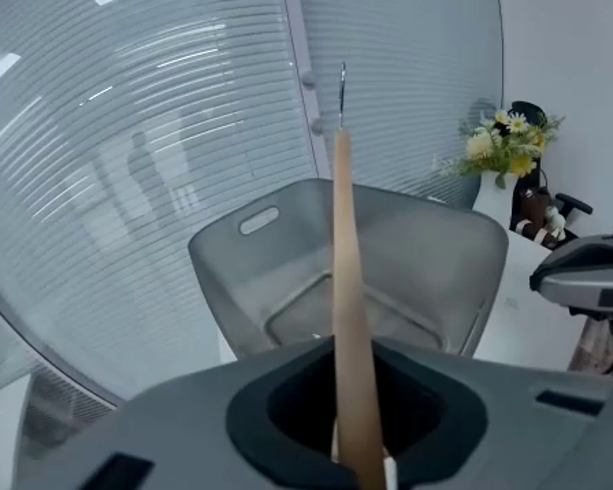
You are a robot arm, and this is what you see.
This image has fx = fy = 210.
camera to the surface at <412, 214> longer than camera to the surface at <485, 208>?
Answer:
no
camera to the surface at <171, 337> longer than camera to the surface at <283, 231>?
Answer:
yes
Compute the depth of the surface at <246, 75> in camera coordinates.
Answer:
14.3 inches
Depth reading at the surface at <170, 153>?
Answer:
15.3 inches
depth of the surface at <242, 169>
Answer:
18.1 inches
